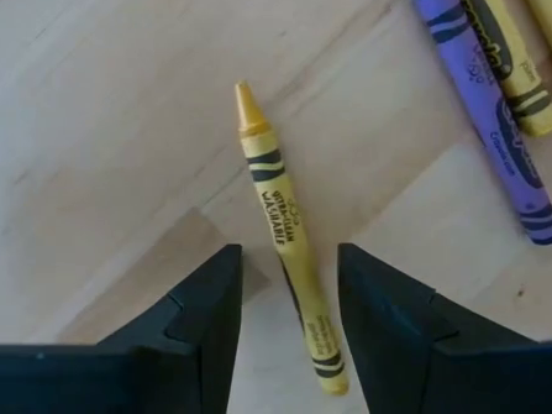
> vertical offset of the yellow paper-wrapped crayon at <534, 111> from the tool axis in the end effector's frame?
Up 1.6 inches
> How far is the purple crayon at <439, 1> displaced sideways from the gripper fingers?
Right 1.3 inches
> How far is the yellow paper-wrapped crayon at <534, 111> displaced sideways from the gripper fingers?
Right 2.4 inches
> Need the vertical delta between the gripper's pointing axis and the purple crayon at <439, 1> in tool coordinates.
Up 2.6 inches
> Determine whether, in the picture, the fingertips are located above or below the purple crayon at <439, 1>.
Below
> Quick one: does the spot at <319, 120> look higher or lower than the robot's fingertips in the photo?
Higher
